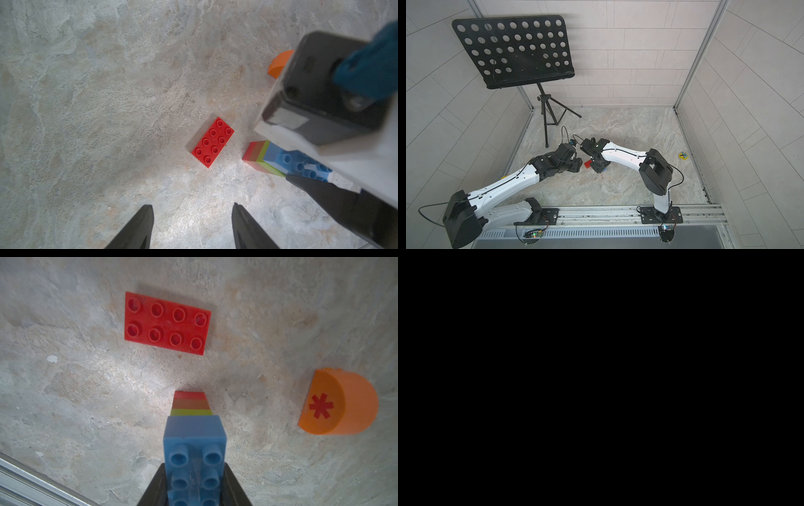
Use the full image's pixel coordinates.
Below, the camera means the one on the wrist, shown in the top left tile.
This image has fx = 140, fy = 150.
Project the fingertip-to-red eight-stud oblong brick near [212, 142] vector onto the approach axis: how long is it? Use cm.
10.2 centimeters.
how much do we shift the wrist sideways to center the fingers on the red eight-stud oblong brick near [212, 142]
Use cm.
2.6 centimeters to the right.
